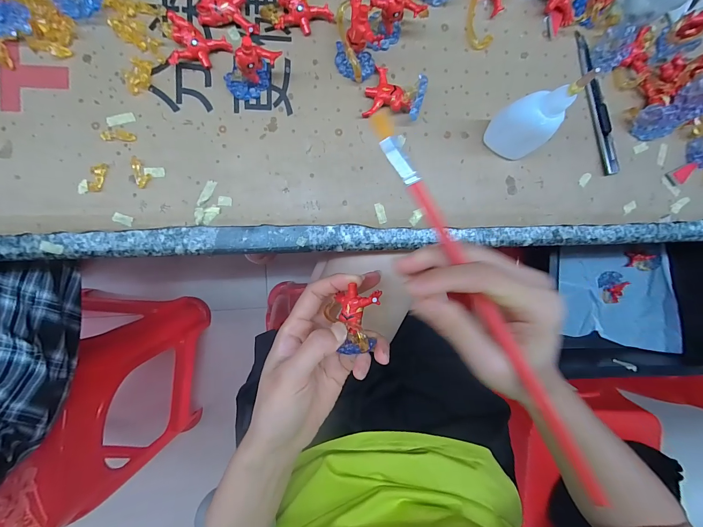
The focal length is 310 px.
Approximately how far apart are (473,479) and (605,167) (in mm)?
337

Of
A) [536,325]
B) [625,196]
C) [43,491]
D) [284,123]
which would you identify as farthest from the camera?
[43,491]

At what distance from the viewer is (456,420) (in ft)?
1.295

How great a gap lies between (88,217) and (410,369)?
36.3cm

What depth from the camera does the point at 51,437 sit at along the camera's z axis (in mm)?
491

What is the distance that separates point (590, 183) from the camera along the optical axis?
0.307m

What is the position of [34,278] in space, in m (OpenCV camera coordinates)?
(-0.393, 0.018, 0.390)

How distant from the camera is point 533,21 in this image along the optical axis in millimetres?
302

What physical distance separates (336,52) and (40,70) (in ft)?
0.792

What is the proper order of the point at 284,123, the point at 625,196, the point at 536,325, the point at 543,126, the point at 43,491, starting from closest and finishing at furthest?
the point at 536,325
the point at 543,126
the point at 284,123
the point at 625,196
the point at 43,491

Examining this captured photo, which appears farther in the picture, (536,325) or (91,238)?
(91,238)

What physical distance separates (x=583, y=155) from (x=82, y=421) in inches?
32.08

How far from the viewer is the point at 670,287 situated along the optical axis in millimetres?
577

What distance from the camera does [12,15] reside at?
0.239m

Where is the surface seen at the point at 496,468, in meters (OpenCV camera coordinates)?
(0.160, 0.226, 0.347)

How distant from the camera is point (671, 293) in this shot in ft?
1.879

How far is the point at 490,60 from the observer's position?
0.298 m

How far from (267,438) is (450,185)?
25.7cm

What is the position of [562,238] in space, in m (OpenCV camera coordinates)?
(0.211, -0.025, 0.314)

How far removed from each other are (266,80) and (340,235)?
5.84 inches

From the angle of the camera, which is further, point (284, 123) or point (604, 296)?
point (604, 296)

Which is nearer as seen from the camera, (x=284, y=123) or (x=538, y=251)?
(x=284, y=123)

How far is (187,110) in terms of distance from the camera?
10.47 inches
